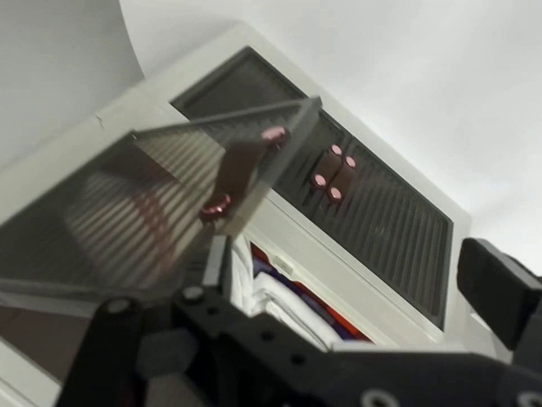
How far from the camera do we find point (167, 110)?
16.90 inches

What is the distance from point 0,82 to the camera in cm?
70.1

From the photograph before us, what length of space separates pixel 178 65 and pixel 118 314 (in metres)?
0.42

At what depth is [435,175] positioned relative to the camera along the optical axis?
2.074 ft

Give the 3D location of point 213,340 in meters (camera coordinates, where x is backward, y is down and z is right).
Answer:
(-0.099, 0.033, -0.014)

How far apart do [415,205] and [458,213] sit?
9.1 centimetres

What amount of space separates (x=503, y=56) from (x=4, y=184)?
548mm

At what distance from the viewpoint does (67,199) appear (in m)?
0.31

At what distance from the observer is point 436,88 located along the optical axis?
0.56 meters

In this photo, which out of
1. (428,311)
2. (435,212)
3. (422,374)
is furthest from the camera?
(435,212)

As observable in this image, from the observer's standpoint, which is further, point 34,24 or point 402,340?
point 34,24

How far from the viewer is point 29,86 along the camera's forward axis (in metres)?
0.73

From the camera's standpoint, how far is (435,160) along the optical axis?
61.8 centimetres

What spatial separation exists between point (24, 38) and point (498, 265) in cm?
90.8

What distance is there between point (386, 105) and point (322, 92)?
0.313 feet

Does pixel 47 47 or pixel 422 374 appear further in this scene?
pixel 47 47

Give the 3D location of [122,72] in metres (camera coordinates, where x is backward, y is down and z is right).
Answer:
(-0.871, -0.278, -0.314)

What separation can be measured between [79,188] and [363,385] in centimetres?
30.4

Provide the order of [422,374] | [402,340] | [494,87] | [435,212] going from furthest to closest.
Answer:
1. [435,212]
2. [494,87]
3. [402,340]
4. [422,374]

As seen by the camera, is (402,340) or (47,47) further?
(47,47)

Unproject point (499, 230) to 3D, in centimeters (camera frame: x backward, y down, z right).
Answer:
(-64.4, 4.2, 35.2)

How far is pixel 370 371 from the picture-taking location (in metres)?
0.08

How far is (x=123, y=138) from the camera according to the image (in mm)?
385
